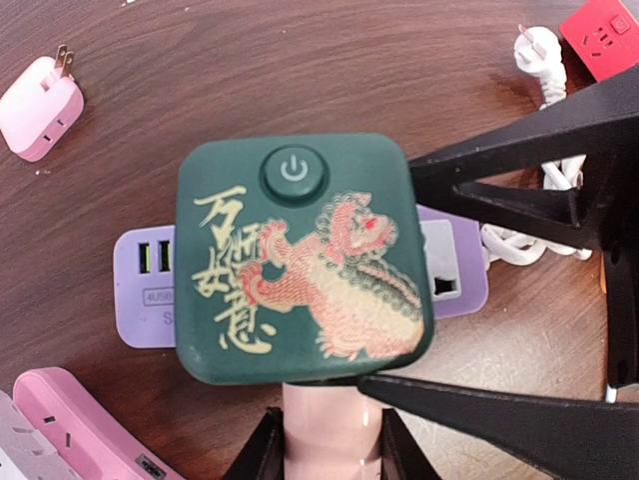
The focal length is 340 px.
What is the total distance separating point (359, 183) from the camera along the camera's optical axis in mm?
72

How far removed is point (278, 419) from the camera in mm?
85

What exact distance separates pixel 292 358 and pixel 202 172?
4.4cm

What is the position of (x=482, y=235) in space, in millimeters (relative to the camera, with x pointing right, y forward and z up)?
(78, 157, 7)

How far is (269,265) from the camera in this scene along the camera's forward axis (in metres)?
0.066

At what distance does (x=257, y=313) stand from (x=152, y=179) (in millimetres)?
132

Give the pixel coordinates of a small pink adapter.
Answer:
(41,105)

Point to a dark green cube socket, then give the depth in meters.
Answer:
(299, 261), 0.067 meters

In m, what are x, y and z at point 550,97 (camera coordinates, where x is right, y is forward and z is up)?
(0.151, 0.177, 0.103)

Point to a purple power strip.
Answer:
(146, 291)

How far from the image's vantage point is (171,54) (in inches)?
6.63

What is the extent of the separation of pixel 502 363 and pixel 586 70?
26.2 cm

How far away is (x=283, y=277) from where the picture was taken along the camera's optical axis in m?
0.066

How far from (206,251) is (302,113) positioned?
0.422 feet

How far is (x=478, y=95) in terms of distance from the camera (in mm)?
185

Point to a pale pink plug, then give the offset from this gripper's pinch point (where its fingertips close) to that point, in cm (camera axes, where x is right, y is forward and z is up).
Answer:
(325,430), offset (-0.2, -1.9, 0.9)

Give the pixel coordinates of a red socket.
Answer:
(599, 35)

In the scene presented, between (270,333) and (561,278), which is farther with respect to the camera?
(561,278)

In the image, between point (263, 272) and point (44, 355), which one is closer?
point (263, 272)

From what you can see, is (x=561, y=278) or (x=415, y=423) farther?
(x=561, y=278)

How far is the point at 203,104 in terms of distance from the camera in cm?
16.6

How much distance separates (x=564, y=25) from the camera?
6.93 inches
